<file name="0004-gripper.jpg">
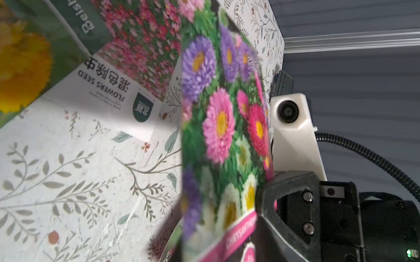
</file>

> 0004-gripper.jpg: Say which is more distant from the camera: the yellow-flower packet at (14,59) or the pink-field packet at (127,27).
The pink-field packet.
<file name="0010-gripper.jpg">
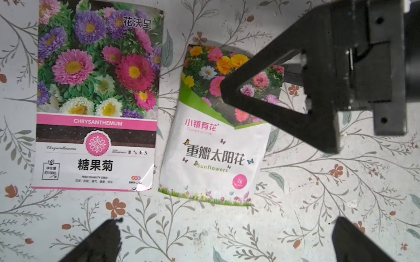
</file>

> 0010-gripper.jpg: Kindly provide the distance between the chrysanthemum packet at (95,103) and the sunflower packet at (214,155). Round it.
13 centimeters.
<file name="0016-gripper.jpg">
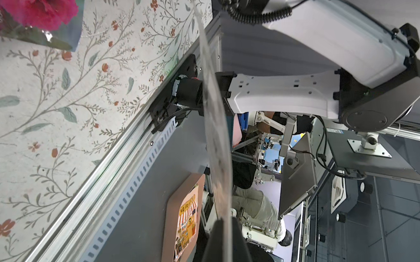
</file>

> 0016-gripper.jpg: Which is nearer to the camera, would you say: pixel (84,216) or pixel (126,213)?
Pixel (84,216).
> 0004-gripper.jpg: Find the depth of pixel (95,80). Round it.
17 centimeters.
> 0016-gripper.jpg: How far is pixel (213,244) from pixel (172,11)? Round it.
43 centimeters.
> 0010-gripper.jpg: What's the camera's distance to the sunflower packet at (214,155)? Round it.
23 centimeters.
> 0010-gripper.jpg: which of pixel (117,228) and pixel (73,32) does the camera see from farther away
Pixel (73,32).
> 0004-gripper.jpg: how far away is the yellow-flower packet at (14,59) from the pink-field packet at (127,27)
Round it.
9 centimeters.
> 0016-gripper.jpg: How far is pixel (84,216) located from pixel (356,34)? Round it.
44 centimeters.
